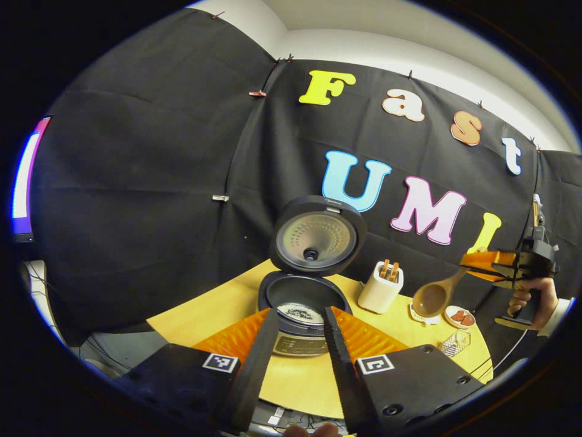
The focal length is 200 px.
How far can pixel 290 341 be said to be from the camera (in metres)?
0.311

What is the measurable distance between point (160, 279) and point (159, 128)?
2.492 feet

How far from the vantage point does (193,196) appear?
851mm

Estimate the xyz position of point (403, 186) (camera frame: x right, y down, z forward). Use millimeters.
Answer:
(529, -179, 810)

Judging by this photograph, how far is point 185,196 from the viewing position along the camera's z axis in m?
0.808

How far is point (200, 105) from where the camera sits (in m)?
0.686

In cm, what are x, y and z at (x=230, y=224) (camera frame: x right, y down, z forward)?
(-34.2, 3.9, 107.5)

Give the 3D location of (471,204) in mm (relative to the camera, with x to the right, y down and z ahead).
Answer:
(900, -91, 666)

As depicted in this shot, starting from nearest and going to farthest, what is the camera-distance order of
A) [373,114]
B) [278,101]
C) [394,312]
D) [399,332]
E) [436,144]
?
1. [399,332]
2. [394,312]
3. [436,144]
4. [373,114]
5. [278,101]

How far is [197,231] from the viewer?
927 mm

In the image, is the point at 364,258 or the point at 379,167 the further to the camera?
the point at 364,258

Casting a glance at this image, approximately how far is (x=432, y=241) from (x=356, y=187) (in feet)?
1.643

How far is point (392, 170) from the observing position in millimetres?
821

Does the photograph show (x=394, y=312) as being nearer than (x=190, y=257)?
Yes

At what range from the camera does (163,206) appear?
0.718m

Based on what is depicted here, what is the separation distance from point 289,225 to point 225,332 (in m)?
0.360

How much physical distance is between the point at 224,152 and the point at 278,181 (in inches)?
13.50

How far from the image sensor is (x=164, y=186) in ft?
2.282

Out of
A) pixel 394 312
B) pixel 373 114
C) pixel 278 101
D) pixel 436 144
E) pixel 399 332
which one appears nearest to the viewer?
pixel 399 332

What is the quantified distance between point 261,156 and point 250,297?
0.820 metres

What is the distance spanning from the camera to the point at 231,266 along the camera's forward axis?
1.098 meters

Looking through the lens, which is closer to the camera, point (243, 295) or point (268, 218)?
point (243, 295)

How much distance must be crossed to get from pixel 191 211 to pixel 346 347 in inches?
37.23
